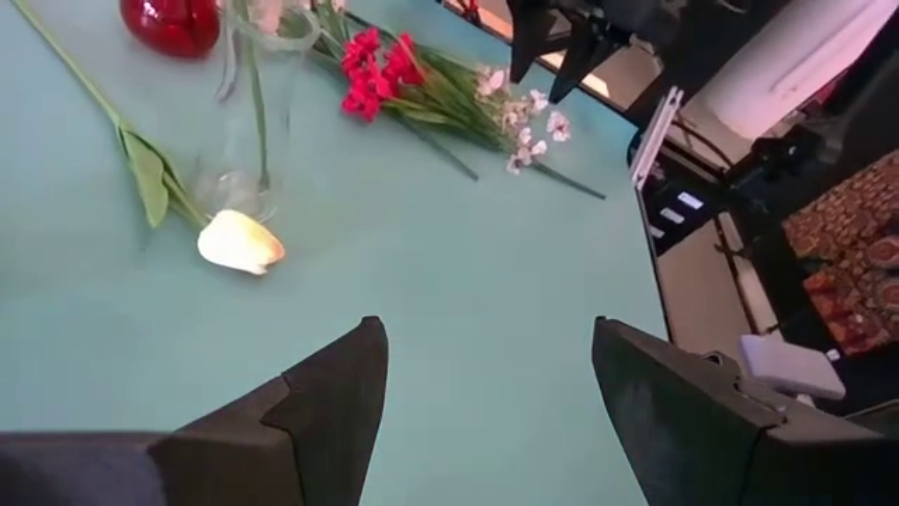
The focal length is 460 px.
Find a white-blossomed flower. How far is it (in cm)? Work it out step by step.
Position in the image: (239, 245)
Edges: (207, 226), (272, 263)
Span in pixels = sqrt((272 - 207)**2 + (263 - 226)**2) = 75 px
Physical span ~ 4.3 cm
Distance from the camera = focal length * physical span / span in pixels = 460 * 4.3 / 75 = 26.4 cm
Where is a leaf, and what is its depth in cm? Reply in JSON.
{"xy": [145, 162], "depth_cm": 28.8}
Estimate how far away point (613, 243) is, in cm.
52.4
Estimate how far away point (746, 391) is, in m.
0.069
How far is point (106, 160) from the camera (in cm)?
29.1
